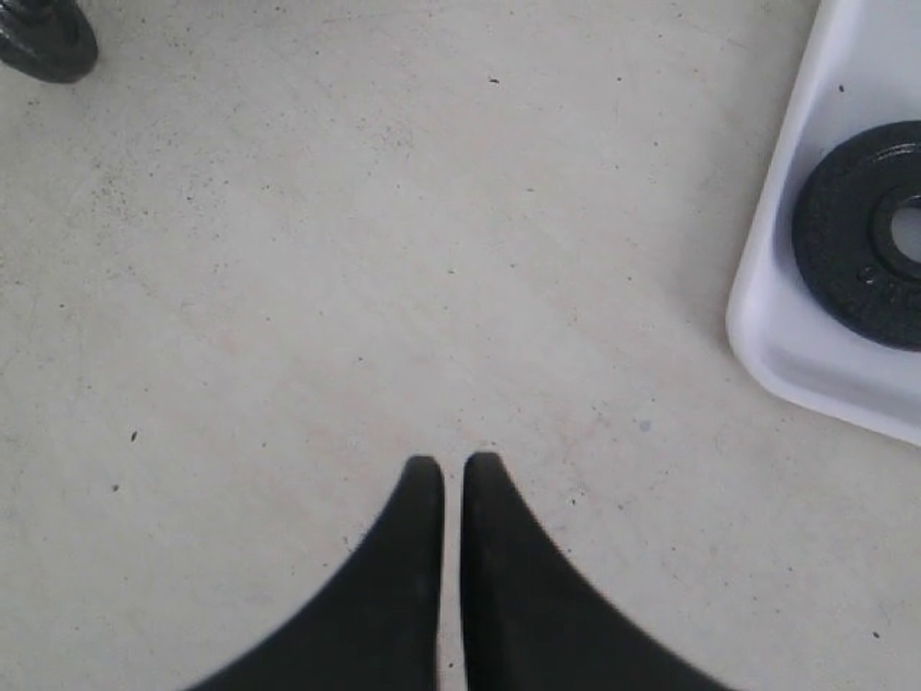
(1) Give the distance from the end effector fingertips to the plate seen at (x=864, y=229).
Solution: 9.3 inches.
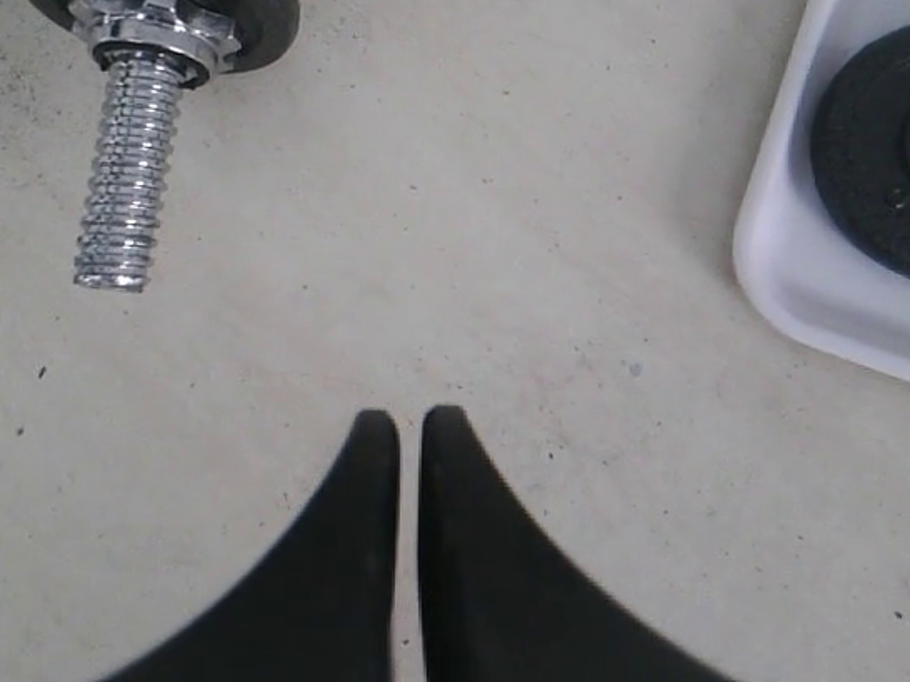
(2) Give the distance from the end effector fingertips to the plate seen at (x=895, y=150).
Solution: 9.3 inches.
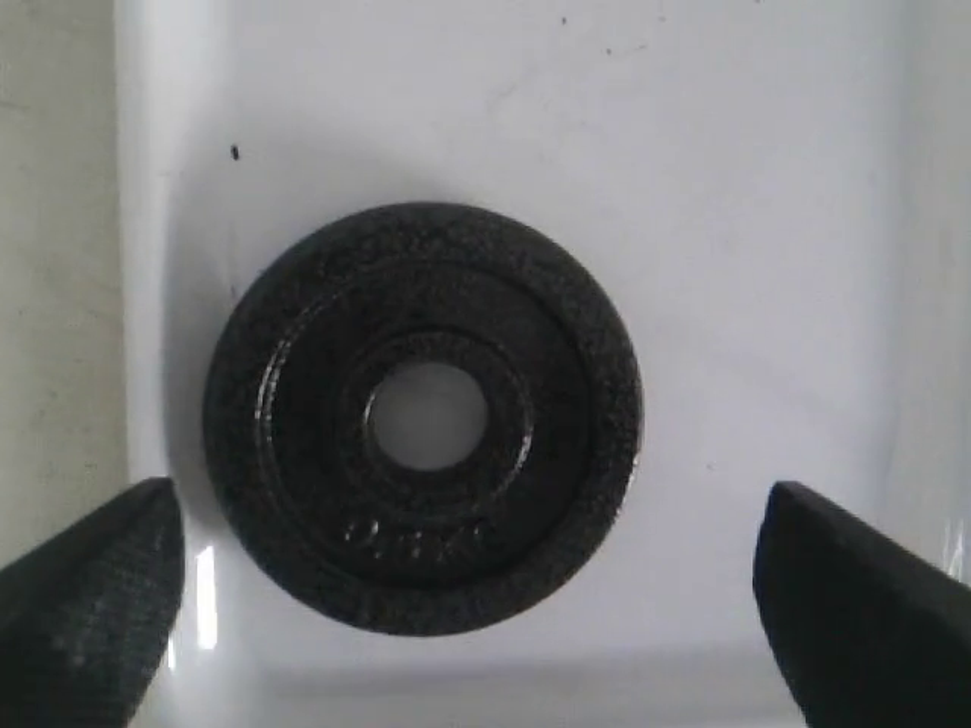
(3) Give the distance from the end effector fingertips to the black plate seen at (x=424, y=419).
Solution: 1.9 inches.
